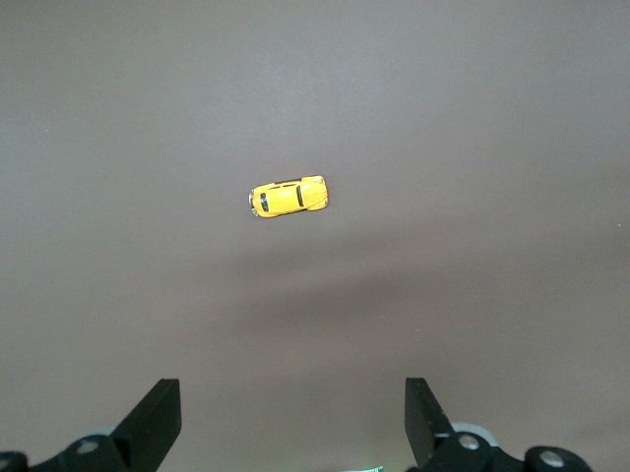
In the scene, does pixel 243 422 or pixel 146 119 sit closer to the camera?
pixel 146 119

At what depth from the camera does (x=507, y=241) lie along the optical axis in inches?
22.36

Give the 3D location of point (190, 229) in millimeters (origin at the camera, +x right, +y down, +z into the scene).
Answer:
(-187, -16, 559)

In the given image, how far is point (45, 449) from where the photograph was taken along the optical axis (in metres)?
0.636

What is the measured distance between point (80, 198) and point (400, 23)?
1.665ft

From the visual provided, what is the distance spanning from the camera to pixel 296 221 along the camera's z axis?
0.558 metres

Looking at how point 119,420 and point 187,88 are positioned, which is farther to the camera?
point 119,420

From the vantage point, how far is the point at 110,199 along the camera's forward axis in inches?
21.53

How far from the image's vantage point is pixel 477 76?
1.695 feet

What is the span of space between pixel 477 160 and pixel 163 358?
0.564 metres

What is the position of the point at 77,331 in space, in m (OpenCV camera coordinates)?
(-0.376, 0.143, 0.591)

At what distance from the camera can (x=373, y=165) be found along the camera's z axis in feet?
1.777

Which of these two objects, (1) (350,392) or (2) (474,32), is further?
(1) (350,392)

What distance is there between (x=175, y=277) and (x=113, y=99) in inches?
10.38

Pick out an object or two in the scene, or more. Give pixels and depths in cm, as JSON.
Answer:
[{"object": "yellow beetle car", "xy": [287, 197], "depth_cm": 52.0}]

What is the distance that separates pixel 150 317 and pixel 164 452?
500mm

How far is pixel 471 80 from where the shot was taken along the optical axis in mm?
518

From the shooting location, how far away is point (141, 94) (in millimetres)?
517
